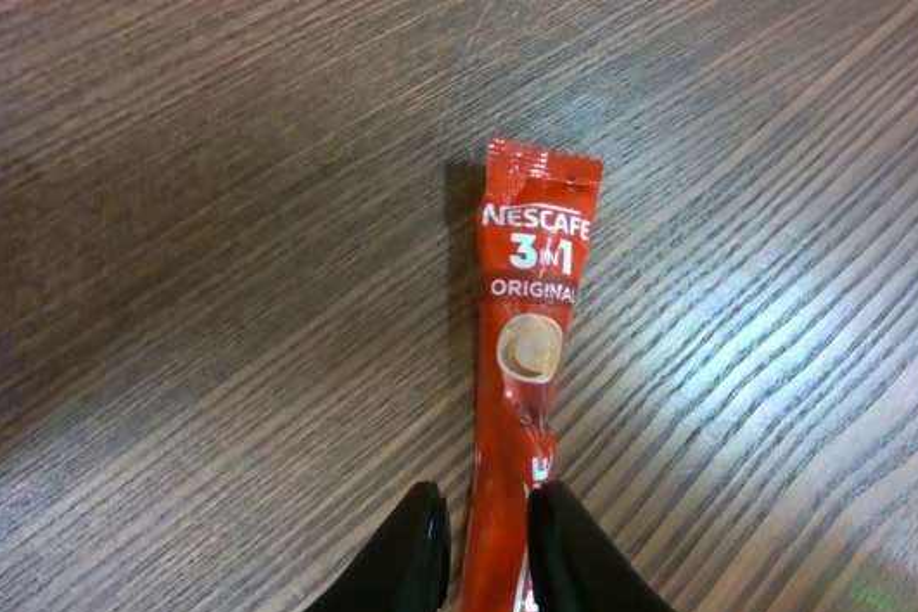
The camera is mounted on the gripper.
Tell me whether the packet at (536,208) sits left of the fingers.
No
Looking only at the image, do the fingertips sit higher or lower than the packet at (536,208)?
Lower
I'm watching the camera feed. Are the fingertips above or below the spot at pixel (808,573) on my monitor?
Above
